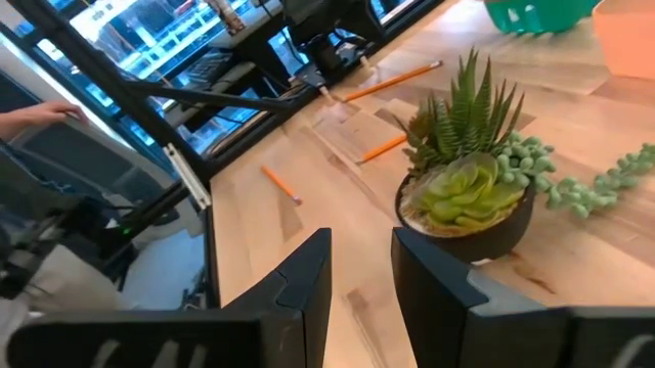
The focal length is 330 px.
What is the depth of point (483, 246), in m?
0.22
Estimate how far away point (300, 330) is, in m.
0.05
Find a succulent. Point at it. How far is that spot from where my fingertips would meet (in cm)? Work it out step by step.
Where the fingertips would meet: pixel (365, 241), depth: about 10.9 cm
Succulent: pixel (463, 200), depth: about 21.7 cm
Ahead = object depth - fingertip depth = 21.7 - 10.9 = 10.8 cm
Right of the fingertips: about 7.4 cm
Down from the fingertips: about -0.8 cm
Total distance = sqrt(ahead^2 + right^2 + down^2) = sqrt(10.8^2 + 7.4^2 + (-0.8)^2) = 13.1 cm
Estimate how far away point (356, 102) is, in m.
0.60
